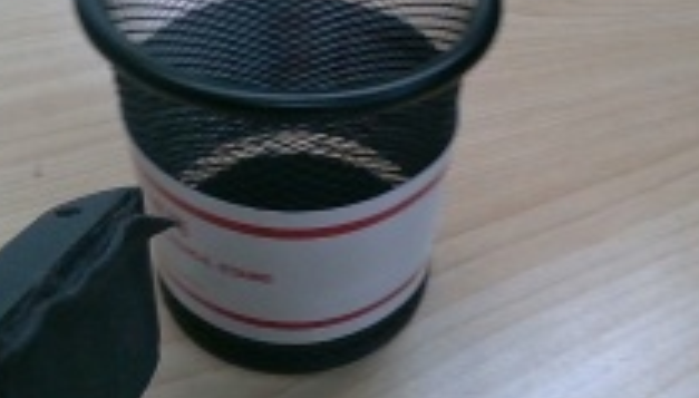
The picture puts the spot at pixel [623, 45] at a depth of 318 millimetres.
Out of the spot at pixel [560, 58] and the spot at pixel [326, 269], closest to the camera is the spot at pixel [326, 269].
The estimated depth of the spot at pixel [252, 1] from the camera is 189 millimetres.
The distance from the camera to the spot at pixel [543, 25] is 326 millimetres.
